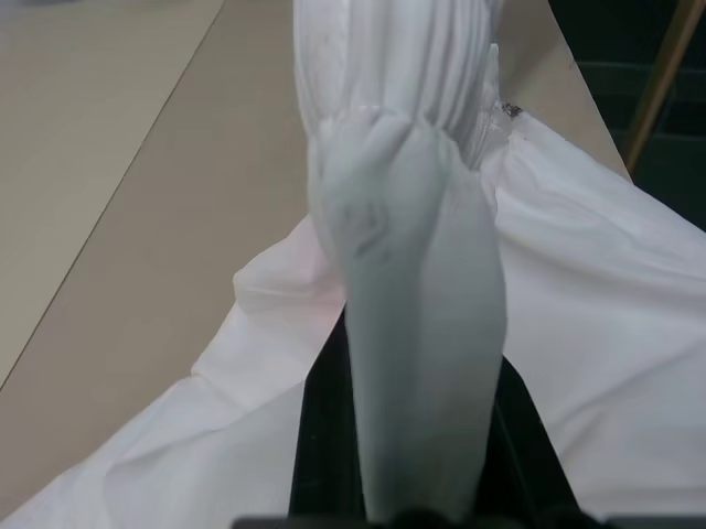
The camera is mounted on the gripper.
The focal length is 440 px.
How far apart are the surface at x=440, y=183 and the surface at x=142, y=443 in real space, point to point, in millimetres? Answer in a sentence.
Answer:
The distance from the surface at x=440, y=183 to the surface at x=142, y=443 is 195 millimetres.
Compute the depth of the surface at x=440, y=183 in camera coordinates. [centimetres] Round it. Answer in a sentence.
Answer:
The distance between the lens and the surface at x=440, y=183 is 6 centimetres.
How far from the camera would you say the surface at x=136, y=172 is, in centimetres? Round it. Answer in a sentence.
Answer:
The surface at x=136, y=172 lies at roughly 35 centimetres from the camera.
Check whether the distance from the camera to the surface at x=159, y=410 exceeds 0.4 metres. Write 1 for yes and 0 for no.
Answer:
0
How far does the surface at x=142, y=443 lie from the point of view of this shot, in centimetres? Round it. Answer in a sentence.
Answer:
The distance between the lens and the surface at x=142, y=443 is 20 centimetres.
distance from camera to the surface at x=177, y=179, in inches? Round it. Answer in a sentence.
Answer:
The distance from the camera to the surface at x=177, y=179 is 13 inches.
